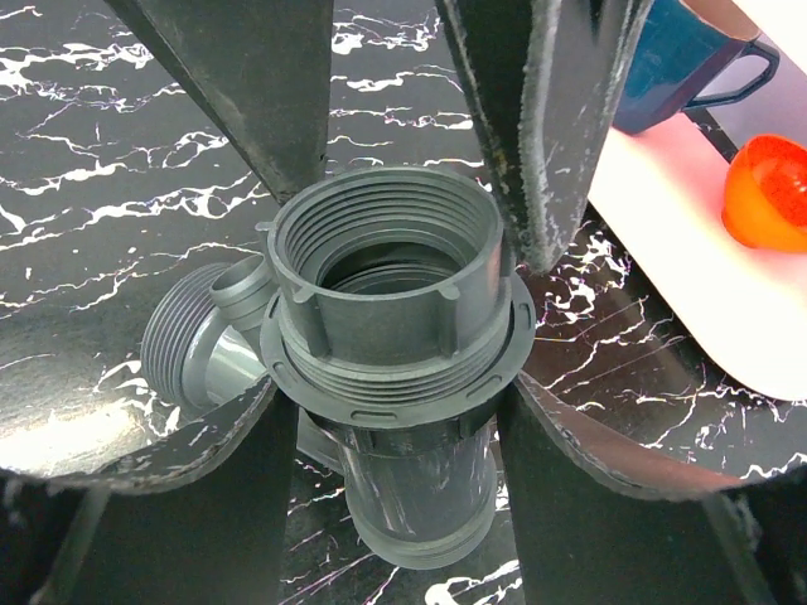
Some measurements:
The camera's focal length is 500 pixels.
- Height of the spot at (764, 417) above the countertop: 0 mm
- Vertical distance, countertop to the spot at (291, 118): 187 mm
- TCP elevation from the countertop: 156 mm
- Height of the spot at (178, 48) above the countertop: 204 mm
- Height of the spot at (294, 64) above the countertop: 197 mm
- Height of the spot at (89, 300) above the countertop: 0 mm
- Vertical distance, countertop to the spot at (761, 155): 78 mm
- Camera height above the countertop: 293 mm
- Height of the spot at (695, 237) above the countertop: 27 mm
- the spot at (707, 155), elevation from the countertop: 29 mm
